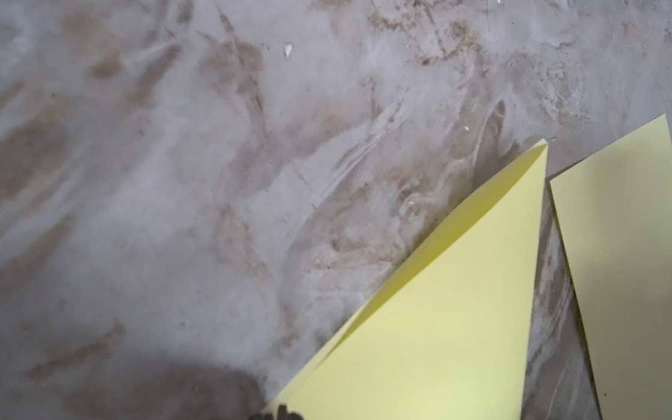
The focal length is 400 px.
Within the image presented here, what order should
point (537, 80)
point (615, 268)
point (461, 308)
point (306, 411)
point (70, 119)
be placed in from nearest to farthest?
point (70, 119) → point (306, 411) → point (461, 308) → point (537, 80) → point (615, 268)

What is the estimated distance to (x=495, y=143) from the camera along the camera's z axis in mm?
147

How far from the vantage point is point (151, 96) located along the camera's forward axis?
0.078m

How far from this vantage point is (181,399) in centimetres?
7.8

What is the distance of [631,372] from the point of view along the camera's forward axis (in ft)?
0.641

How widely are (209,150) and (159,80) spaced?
17 mm

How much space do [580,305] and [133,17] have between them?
0.181m

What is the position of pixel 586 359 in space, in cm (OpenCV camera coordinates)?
(9.6, 5.4, 17.5)

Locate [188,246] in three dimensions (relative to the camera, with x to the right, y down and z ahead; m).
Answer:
(-0.031, 0.007, 0.081)

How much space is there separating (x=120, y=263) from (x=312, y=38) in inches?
2.71

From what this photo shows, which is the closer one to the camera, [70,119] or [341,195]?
[70,119]

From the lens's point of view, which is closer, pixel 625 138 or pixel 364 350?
pixel 364 350

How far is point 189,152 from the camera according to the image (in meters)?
0.082

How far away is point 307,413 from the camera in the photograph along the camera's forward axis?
9.5 cm

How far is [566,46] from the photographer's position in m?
0.180

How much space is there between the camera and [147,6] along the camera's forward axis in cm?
7.8

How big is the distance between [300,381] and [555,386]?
11.1cm

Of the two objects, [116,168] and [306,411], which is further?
[306,411]

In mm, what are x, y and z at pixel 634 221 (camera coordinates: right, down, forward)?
(133, 4, 206)

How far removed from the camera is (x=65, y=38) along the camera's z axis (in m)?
0.068

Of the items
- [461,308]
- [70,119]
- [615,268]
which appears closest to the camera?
[70,119]

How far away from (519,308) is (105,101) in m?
0.136

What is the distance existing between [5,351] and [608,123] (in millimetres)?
228
